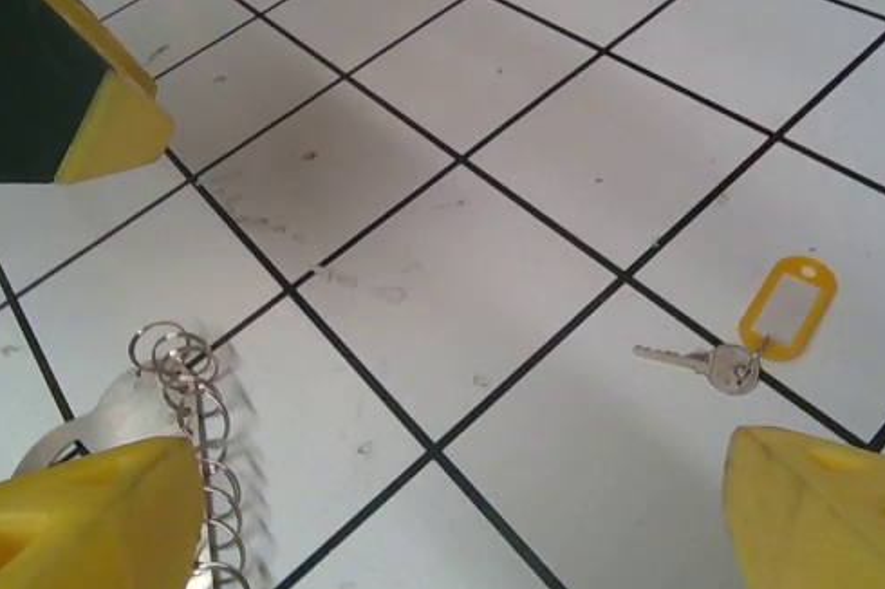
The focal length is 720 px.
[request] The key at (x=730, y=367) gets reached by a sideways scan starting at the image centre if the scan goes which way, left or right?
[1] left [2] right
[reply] 2
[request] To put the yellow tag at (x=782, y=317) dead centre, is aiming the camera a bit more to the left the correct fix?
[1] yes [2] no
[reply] 2
